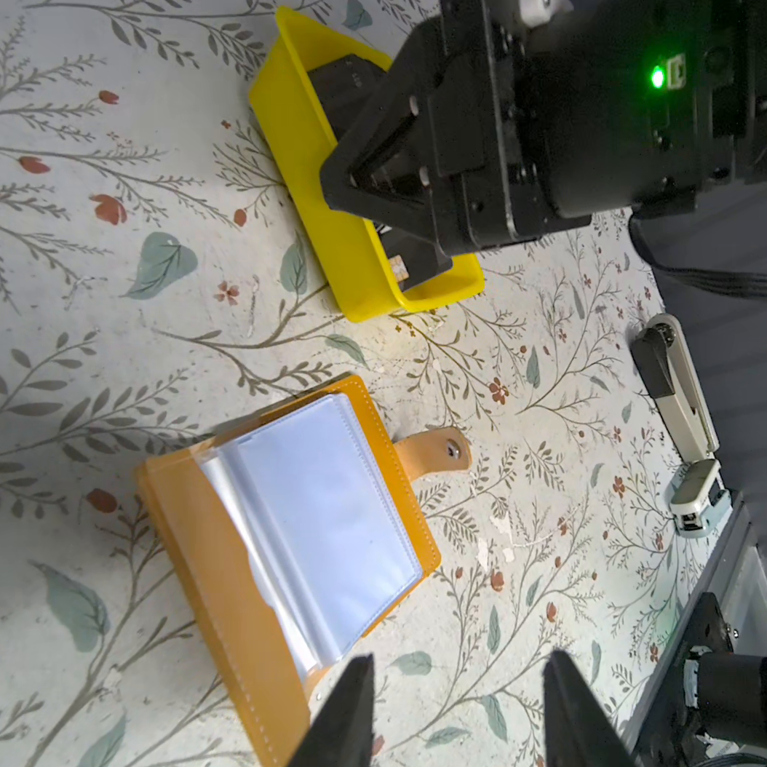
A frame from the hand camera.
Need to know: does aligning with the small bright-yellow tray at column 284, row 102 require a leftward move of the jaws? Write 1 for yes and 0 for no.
1

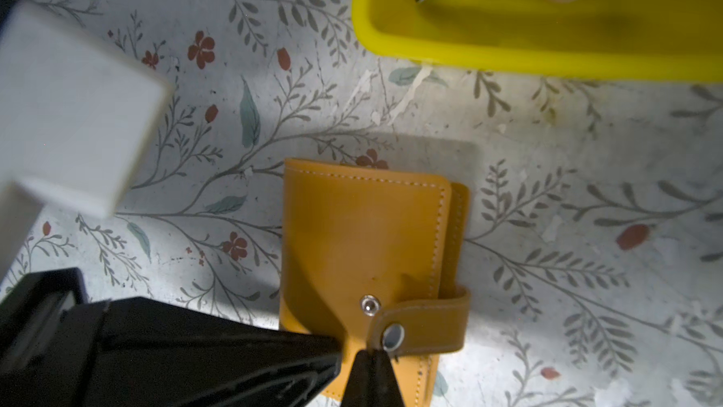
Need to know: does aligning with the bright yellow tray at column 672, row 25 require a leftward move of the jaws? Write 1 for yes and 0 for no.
0

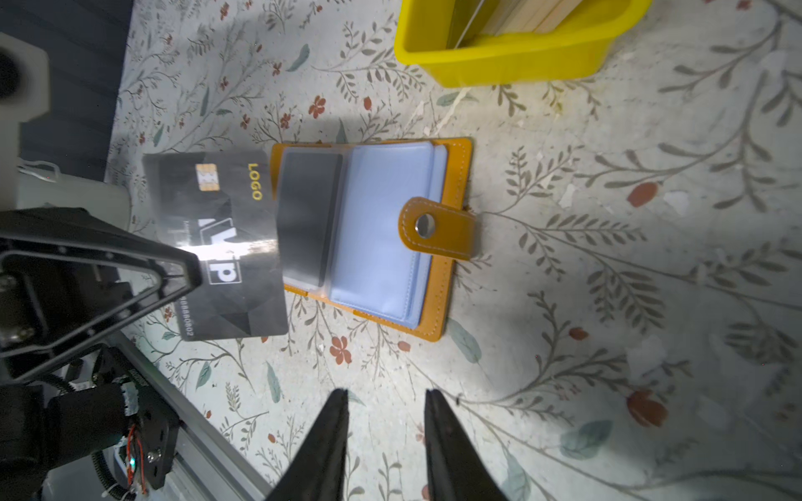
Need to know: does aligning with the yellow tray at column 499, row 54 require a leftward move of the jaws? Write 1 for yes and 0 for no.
0

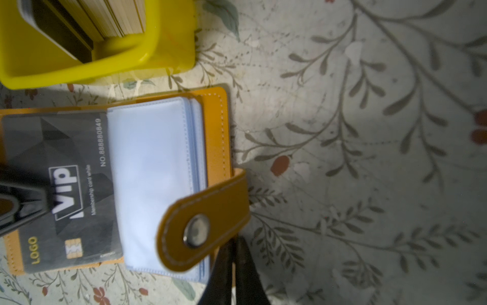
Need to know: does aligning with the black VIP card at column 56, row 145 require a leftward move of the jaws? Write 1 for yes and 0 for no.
1

